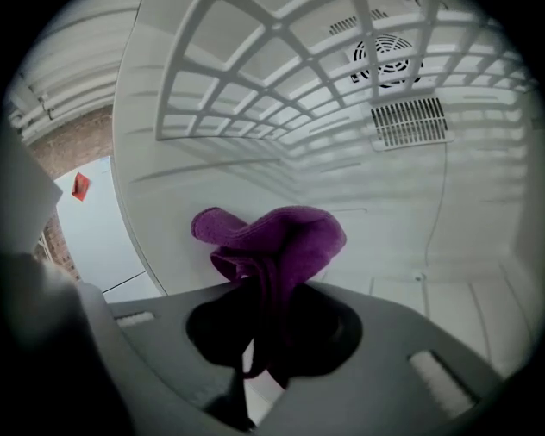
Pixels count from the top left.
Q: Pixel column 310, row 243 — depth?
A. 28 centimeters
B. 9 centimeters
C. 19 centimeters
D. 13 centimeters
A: B
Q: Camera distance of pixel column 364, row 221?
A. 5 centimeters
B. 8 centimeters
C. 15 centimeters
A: C
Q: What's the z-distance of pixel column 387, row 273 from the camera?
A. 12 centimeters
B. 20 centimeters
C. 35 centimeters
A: A
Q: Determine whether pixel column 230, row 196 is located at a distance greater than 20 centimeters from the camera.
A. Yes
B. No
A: B
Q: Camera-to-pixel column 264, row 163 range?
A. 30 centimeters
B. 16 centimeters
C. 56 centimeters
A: B
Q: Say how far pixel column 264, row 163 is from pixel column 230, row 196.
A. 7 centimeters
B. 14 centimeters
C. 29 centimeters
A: A
